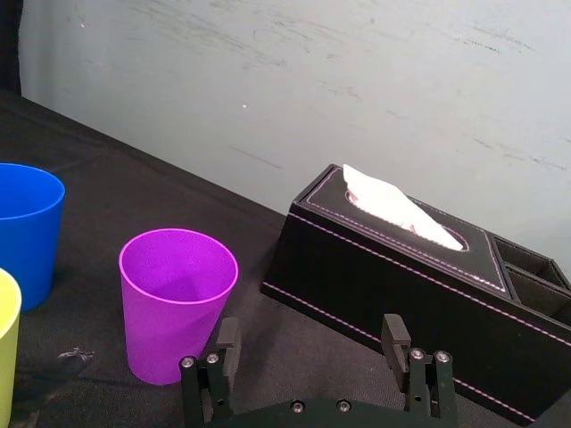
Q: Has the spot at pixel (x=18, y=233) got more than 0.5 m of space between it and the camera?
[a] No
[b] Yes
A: a
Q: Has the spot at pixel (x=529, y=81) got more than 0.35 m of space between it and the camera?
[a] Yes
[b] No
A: a
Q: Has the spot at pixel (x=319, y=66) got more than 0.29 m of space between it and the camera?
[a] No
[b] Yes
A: b
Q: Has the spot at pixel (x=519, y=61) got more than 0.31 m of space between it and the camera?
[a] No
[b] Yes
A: b
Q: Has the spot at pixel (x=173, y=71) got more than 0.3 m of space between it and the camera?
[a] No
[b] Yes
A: b
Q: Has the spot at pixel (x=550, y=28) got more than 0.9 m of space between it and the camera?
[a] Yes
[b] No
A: b
